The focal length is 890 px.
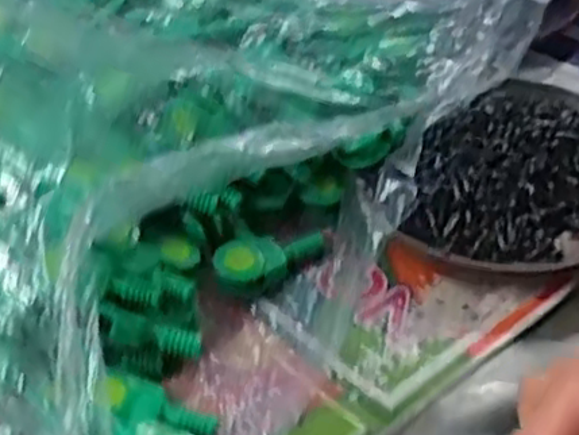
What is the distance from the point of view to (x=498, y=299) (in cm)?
32.9

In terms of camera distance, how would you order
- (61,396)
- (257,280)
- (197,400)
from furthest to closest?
(257,280), (197,400), (61,396)

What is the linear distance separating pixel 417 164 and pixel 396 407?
96 millimetres

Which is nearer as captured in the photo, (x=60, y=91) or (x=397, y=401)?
(x=397, y=401)

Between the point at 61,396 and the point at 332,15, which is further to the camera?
the point at 332,15

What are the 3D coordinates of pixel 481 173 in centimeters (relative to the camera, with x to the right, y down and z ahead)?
(7.1, -1.7, 33.9)

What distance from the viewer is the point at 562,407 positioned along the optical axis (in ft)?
0.711

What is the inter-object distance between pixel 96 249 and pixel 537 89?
0.205m

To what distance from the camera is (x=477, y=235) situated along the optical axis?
332 mm

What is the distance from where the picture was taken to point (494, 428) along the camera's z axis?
0.286 m

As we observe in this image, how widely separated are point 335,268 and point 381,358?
42 mm

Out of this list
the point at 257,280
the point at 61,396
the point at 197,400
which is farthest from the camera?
the point at 257,280

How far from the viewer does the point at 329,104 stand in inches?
13.59

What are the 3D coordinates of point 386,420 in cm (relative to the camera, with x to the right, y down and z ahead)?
(3.1, 6.5, 29.1)

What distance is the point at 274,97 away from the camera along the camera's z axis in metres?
0.343

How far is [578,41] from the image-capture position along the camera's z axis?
0.451 metres

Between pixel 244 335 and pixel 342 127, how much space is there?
8.7 cm

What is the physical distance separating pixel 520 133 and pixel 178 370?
0.522 ft

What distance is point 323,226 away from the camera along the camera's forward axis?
36.3 cm

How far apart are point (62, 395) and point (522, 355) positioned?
15.1 cm

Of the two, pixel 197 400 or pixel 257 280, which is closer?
pixel 197 400

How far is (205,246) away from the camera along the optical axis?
0.347 meters

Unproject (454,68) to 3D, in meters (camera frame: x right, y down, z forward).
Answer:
(0.063, -0.057, 0.345)
